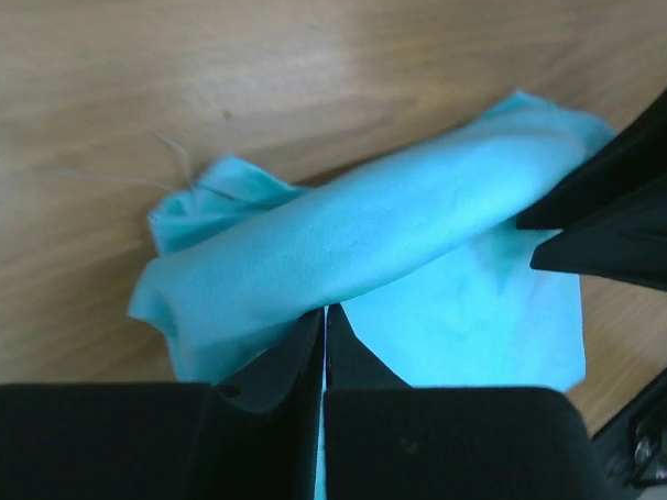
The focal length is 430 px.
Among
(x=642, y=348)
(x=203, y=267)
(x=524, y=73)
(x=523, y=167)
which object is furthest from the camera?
(x=642, y=348)

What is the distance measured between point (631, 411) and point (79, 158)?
49.1 centimetres

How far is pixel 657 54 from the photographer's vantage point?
30.4 centimetres

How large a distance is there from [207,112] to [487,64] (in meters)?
0.150

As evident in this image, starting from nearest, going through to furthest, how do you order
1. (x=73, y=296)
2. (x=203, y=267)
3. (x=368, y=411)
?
(x=368, y=411) → (x=203, y=267) → (x=73, y=296)

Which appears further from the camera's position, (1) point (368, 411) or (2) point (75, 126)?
(2) point (75, 126)

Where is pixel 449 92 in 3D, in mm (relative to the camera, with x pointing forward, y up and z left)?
(216, 79, -58)

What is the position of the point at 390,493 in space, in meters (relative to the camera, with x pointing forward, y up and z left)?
(0.029, -0.017, -0.004)

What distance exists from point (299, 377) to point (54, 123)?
0.389ft

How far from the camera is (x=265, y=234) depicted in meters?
0.137

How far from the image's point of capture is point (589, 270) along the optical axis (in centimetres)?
18.7

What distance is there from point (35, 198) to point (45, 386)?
0.428ft

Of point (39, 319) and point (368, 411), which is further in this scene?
point (39, 319)

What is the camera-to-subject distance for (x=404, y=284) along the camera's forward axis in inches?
7.56

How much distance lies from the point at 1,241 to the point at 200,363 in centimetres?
7.6

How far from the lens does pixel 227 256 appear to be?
0.132m

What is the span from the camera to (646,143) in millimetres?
182

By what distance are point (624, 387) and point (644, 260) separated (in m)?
0.276

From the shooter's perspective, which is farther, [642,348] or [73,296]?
[642,348]

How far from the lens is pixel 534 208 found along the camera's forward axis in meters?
0.204

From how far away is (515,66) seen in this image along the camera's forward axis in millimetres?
235

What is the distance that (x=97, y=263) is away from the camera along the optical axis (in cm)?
15.2

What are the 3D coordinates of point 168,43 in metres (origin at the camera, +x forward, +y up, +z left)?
(0.150, 0.071, 0.057)
